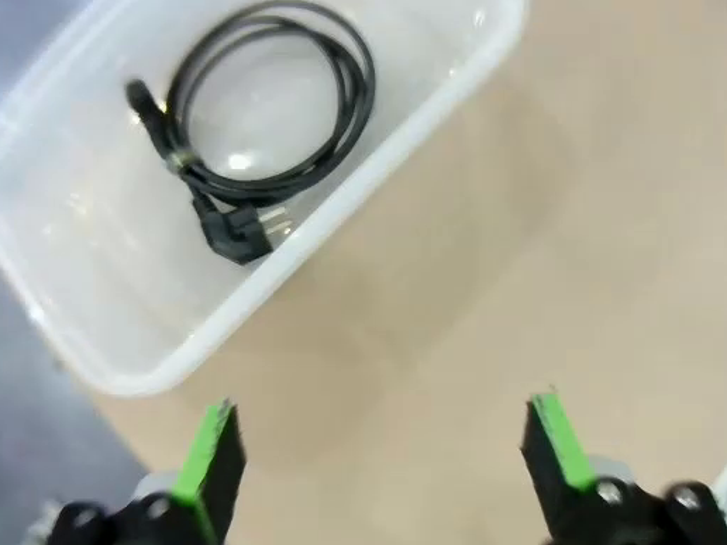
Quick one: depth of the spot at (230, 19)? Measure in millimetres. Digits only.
341
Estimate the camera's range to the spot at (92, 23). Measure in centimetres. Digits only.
26.7
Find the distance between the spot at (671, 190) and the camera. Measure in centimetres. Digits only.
35.7
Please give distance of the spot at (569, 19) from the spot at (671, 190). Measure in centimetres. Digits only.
16.9
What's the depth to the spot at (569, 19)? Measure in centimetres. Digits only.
37.4
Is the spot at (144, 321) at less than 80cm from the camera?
Yes.
